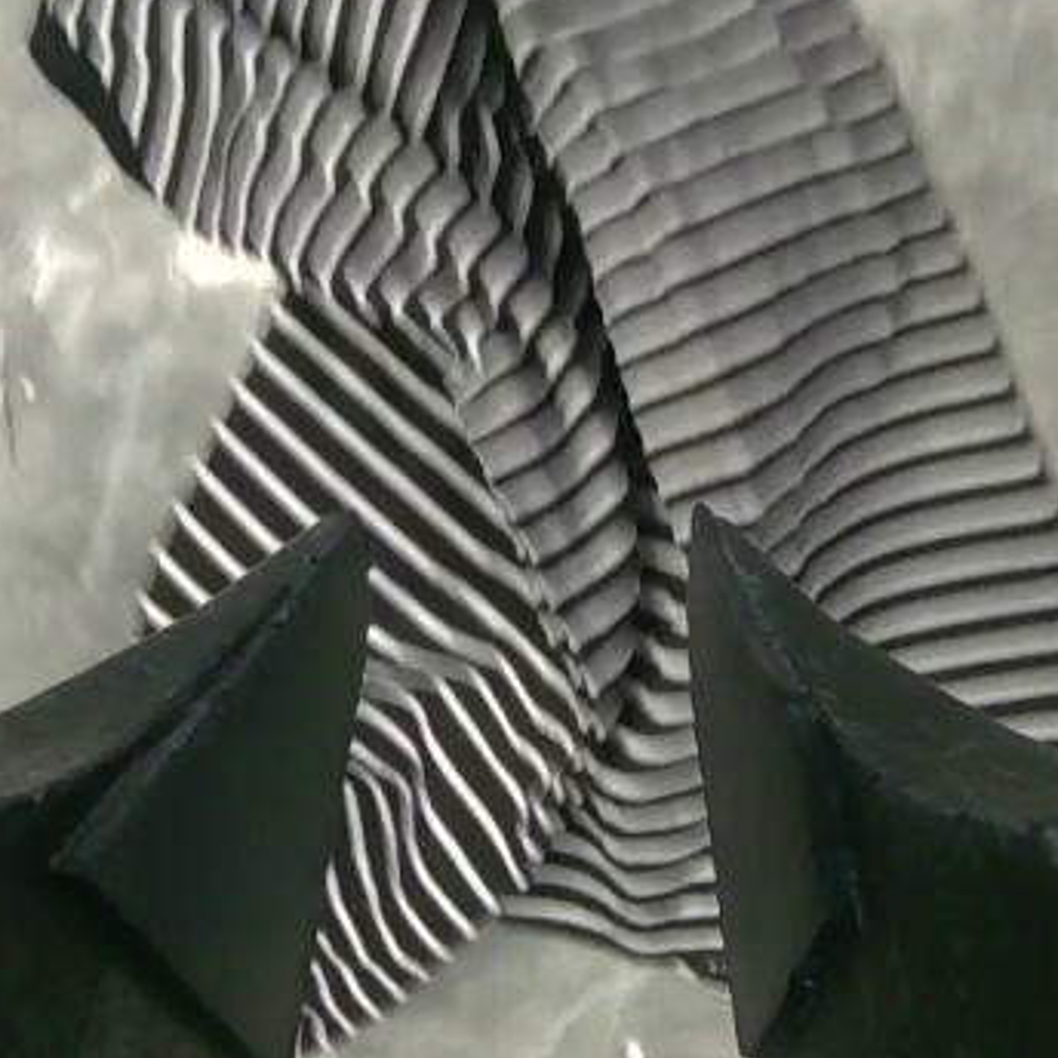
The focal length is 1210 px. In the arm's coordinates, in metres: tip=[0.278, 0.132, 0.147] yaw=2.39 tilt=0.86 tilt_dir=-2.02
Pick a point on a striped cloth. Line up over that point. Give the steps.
Striped cloth: at (462, 26)
Where the gripper would land: (752, 436)
Offset right in the picture ≈ -0.065 m
Offset up in the picture ≈ 0.096 m
Picture right, in the arm's axes = (cos(yaw), sin(yaw)) = (cos(2.39), sin(2.39)) = (-0.731, 0.683)
Picture up, in the arm's axes = (-sin(yaw), cos(yaw)) = (-0.683, -0.731)
Move = offset right × picture right + offset up × picture up = -0.065 × (-0.731, 0.683) + 0.096 × (-0.683, -0.731) = (-0.018, -0.115) m
Target = tip + move = (0.278, 0.132) + (-0.018, -0.115) = (0.260, 0.017) m
Length of the move = √((-0.018)² + (-0.115)²) = 0.116 m
Lined up before the move (within 0.02 m)? 0.116 ≥ 0.02, so no
